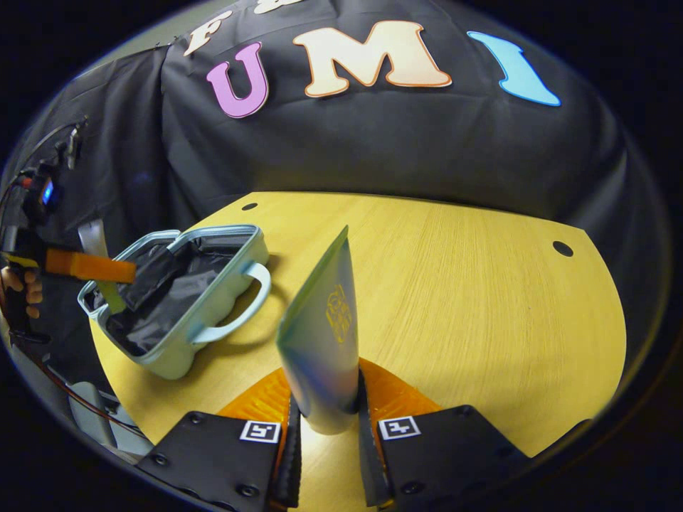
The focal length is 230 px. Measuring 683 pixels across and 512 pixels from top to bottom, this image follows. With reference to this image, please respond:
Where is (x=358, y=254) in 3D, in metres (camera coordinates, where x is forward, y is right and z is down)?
(0.405, 0.030, -0.002)

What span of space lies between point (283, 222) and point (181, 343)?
0.41 meters

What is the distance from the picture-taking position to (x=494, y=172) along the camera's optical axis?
0.43 meters

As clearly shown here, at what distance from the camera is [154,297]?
325 millimetres

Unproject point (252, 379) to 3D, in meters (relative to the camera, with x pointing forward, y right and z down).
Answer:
(0.225, -0.106, 0.170)

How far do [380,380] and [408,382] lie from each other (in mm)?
123

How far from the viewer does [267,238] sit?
0.51m

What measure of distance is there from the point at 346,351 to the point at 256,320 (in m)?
0.26

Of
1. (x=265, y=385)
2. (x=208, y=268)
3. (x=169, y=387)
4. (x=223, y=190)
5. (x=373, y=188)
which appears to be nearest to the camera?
(x=265, y=385)

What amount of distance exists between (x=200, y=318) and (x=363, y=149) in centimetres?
55.7

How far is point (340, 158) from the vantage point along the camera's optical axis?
1.894 feet

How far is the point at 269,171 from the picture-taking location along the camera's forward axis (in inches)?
26.98

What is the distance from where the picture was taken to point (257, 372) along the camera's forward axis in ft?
0.77

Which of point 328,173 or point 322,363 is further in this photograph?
point 328,173

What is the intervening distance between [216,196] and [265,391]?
0.97m

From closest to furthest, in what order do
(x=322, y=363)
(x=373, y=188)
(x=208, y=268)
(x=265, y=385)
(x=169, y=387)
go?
1. (x=322, y=363)
2. (x=265, y=385)
3. (x=169, y=387)
4. (x=208, y=268)
5. (x=373, y=188)

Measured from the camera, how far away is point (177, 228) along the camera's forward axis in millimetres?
877

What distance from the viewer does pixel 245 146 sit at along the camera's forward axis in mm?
638

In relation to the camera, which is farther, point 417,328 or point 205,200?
point 205,200

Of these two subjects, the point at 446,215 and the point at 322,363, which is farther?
the point at 446,215

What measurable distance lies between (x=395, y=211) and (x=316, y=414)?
0.51 meters

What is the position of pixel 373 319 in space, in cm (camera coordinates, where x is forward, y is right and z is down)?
(28.0, 4.2, 9.2)

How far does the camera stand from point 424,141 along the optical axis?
0.46m
